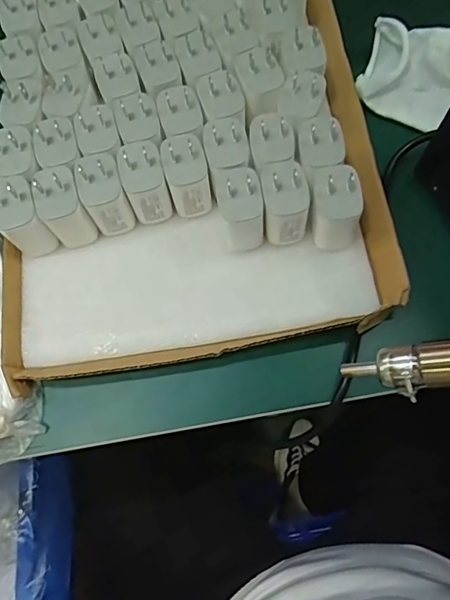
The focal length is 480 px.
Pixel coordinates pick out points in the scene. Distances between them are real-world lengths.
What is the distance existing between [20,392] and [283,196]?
21.7 centimetres

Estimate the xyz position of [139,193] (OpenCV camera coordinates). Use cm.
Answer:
(-5.8, -7.3, 32.7)

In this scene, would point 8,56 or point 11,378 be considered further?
point 8,56

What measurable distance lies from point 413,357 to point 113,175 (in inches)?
8.73

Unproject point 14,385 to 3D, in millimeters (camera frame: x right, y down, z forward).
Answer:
(-140, 57, 316)

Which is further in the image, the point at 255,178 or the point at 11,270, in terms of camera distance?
the point at 11,270

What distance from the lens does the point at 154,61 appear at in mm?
353

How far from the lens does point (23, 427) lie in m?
0.32

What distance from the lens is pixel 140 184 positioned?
0.32m

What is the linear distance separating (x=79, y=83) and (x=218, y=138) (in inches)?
4.54

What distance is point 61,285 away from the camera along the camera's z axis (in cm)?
34.7

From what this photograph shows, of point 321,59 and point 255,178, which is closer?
point 255,178

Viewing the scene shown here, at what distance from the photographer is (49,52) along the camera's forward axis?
360mm

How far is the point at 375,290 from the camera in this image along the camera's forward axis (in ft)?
1.09

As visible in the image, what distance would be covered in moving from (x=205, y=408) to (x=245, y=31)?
0.50m

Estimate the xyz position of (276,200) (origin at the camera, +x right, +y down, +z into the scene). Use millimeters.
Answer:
(34, -65, 311)

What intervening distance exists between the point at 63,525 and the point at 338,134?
0.56 meters

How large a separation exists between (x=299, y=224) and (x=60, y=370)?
7.42 inches

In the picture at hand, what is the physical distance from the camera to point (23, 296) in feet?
1.14

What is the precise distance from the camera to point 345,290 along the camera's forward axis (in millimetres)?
332

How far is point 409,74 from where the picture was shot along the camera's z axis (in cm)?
40.7
